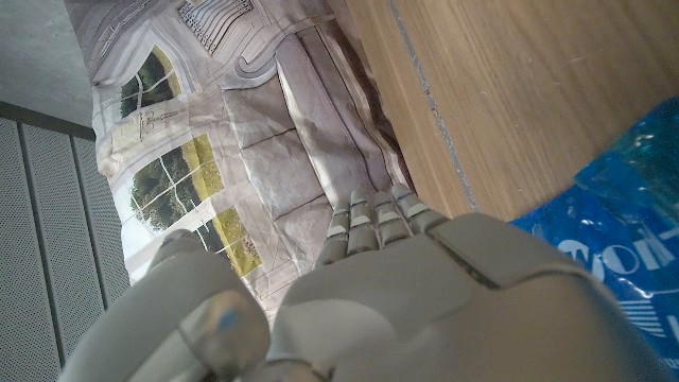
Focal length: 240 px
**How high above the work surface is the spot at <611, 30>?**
Approx. 0 mm.

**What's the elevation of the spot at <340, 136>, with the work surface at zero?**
Approx. 124 mm.

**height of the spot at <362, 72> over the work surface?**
Approx. 24 mm.

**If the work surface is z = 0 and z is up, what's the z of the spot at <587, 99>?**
Approx. 0 mm.

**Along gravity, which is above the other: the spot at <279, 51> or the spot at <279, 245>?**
The spot at <279, 245>.

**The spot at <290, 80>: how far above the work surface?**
Approx. 199 mm.

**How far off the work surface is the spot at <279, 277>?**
Approx. 370 mm.

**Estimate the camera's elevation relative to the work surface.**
Approx. 126 mm.

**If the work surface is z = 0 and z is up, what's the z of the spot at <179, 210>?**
Approx. 552 mm.

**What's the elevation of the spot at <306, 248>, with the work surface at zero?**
Approx. 288 mm.

